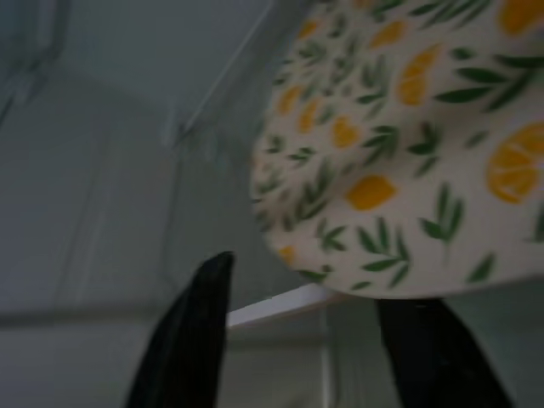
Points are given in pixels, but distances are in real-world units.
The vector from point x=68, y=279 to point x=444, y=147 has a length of 31.3 cm.
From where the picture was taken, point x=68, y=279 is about 29.6 cm away.
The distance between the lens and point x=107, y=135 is 37.8 cm.
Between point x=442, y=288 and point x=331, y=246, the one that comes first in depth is point x=442, y=288.
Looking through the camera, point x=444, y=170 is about 8.7 cm away.
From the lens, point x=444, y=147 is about 9.0 cm away.
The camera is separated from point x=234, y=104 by 42.3 cm.
